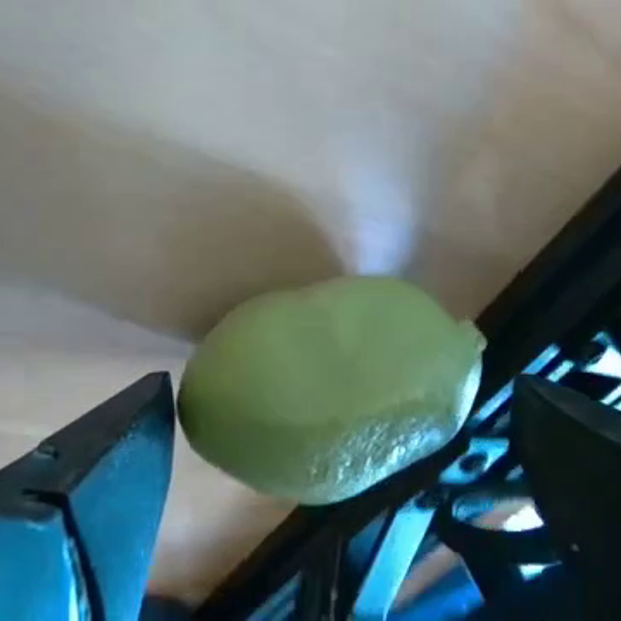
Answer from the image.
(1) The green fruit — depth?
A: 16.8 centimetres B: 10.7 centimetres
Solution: B
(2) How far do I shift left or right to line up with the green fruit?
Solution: left: 0.5 centimetres
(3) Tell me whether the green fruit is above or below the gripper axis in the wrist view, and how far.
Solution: up: 0.5 centimetres
